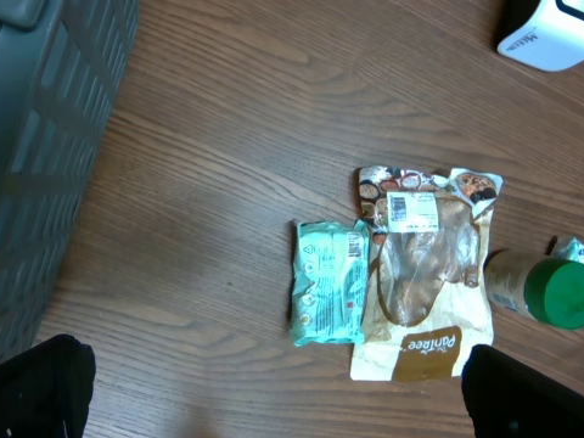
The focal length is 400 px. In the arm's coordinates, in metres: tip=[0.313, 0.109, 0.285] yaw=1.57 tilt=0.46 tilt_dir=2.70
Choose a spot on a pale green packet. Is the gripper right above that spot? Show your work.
Pale green packet: at (332, 243)
Where the gripper would land: (210, 242)
Offset right in the picture ≈ 0.115 m
Offset up in the picture ≈ 0.000 m
Picture right, in the arm's axes = (cos(yaw), sin(yaw)) = (cos(1.57), sin(1.57)) = (0.001, 1.000)
Picture up, in the arm's axes = (-sin(yaw), cos(yaw)) = (-1.000, 0.001)
Move = offset right × picture right + offset up × picture up = 0.115 × (0.001, 1.000) + 0.000 × (-1.000, 0.001) = (0.000, 0.115) m
Target = tip + move = (0.313, 0.109) + (0.000, 0.115) = (0.313, 0.224) m
Distance to move = √(0.000² + 0.115²) = 0.115 m
Lined up (within 0.02 m)? 0.115 ≥ 0.02, so no
